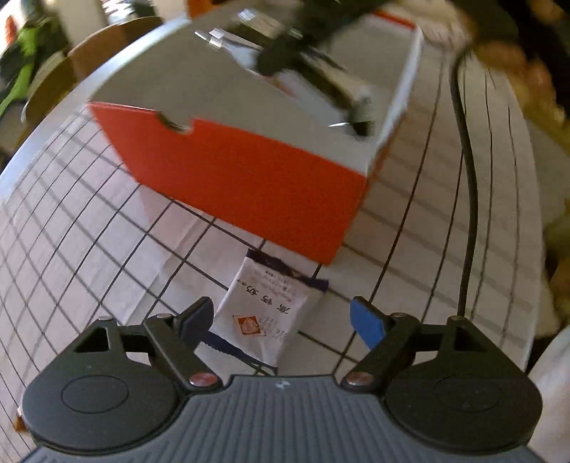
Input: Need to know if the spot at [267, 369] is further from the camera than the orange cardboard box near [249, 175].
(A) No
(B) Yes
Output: (B)
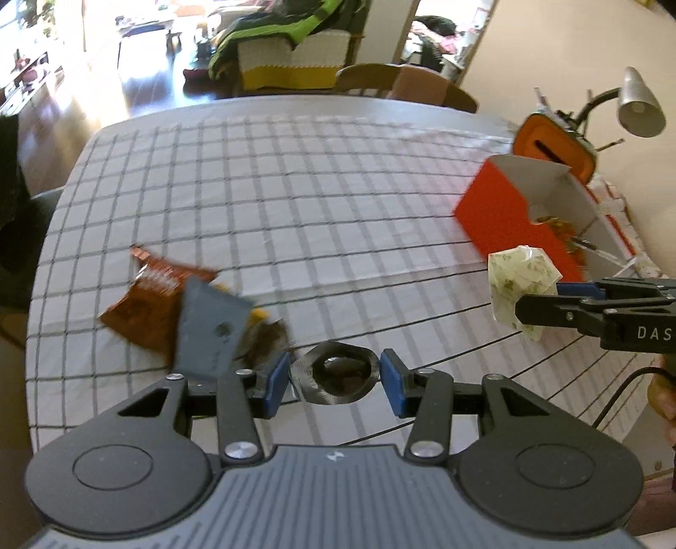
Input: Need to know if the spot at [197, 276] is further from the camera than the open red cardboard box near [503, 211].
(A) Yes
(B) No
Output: (B)
